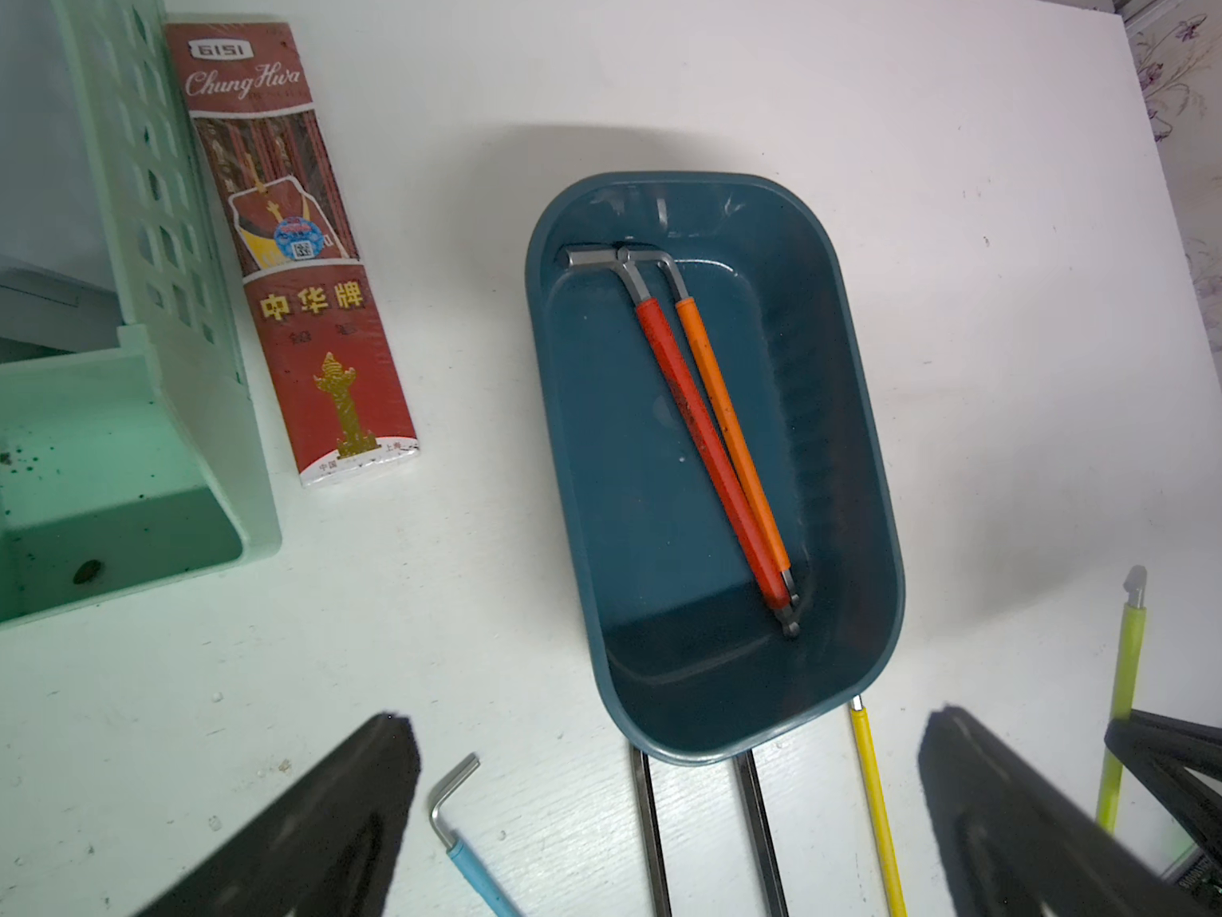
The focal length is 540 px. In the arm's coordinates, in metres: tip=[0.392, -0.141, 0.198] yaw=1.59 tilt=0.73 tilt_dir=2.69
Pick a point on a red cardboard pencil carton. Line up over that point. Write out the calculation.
Red cardboard pencil carton: pixel (247, 96)
Where the gripper would land: (526, 602)
Offset right in the picture: about -0.133 m
Offset up in the picture: about 0.211 m
Picture right, in the arm's axes = (cos(yaw), sin(yaw)) = (cos(1.59), sin(1.59)) = (-0.019, 1.000)
Picture up, in the arm's axes = (-sin(yaw), cos(yaw)) = (-1.000, -0.019)
Move = offset right * picture right + offset up * picture up = -0.133 * (-0.019, 1.000) + 0.211 * (-1.000, -0.019) = (-0.208, -0.137) m
Goal = tip + move = (0.392, -0.141) + (-0.208, -0.137) = (0.184, -0.278) m
Length of the move = sqrt((-0.208)^2 + (-0.137)^2) = 0.249 m
Already lined up (within 0.02 m)? 0.249 >= 0.02, so no
